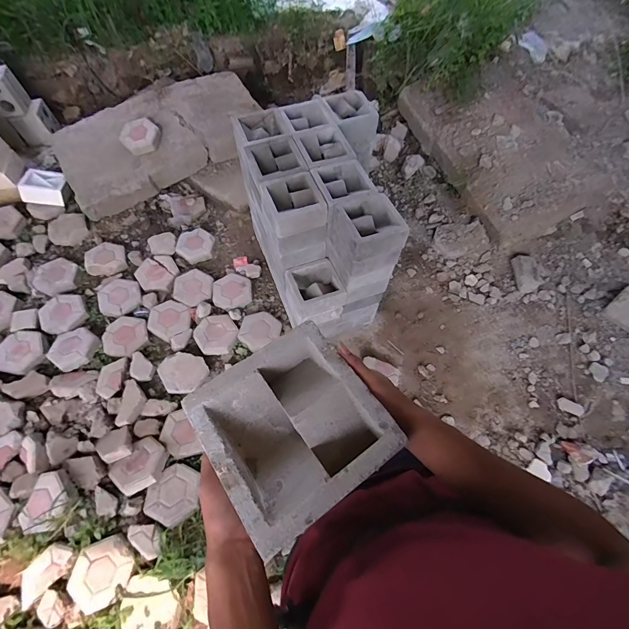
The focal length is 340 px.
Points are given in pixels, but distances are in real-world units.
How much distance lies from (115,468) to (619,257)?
2.67 m

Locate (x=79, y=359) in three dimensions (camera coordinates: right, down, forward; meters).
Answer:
(-1.086, 0.210, 1.586)

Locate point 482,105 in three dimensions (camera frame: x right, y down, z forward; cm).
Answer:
(93.8, -116.2, 190.1)

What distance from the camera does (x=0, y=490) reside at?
129.0cm

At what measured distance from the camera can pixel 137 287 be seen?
5.869ft

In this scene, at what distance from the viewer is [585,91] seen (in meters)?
2.05

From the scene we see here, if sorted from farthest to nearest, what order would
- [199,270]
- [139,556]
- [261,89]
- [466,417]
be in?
[261,89] → [199,270] → [466,417] → [139,556]

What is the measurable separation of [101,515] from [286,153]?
1550 mm

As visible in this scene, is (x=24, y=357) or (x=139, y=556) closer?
(x=139, y=556)

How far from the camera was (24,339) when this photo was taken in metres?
1.63

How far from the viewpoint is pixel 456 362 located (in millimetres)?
1701

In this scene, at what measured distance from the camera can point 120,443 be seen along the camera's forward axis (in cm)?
139.2

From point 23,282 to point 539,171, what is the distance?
9.058 ft

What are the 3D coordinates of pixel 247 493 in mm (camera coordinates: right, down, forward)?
(-71, 192, 368)

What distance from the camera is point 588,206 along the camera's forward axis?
1.85 m

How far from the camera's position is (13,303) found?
1.72 meters

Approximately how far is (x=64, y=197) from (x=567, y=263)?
2.89m

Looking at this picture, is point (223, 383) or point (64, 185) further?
point (64, 185)

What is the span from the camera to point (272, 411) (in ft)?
1.47

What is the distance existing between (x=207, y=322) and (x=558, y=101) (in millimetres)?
2395

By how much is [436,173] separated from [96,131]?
2.02 m

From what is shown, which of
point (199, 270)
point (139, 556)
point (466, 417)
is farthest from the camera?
point (199, 270)

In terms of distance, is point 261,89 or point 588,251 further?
point 261,89
